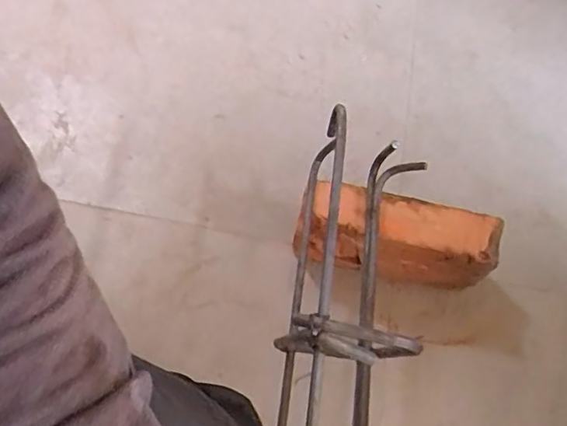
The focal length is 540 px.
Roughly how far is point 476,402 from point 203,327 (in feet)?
0.923

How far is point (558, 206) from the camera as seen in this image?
619 mm

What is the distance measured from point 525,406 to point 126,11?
2.177 ft

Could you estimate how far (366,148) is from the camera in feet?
2.147

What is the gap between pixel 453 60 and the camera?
2.273ft

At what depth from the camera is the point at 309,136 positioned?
647mm

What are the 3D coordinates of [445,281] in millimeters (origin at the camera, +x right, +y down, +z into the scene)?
(165, 69, 554)

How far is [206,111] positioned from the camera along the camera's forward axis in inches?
25.66

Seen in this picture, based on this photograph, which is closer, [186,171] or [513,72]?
[186,171]

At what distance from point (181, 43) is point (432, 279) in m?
0.427

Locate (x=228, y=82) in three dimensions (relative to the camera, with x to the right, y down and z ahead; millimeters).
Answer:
(-68, -162, 675)

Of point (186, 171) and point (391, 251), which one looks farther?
point (186, 171)

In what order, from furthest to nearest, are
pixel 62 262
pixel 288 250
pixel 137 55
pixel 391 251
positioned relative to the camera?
pixel 137 55
pixel 288 250
pixel 391 251
pixel 62 262

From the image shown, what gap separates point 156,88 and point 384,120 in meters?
0.279

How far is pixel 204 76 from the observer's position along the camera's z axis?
67.8 centimetres

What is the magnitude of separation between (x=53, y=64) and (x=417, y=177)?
47.1 cm

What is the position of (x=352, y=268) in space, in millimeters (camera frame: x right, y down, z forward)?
(73, 59, 579)

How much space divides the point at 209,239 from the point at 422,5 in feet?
1.446

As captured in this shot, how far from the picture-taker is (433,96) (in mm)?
676

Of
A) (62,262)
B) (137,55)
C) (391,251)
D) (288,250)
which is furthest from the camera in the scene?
(137,55)

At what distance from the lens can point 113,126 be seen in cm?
63.8

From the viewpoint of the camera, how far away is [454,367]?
1.808ft
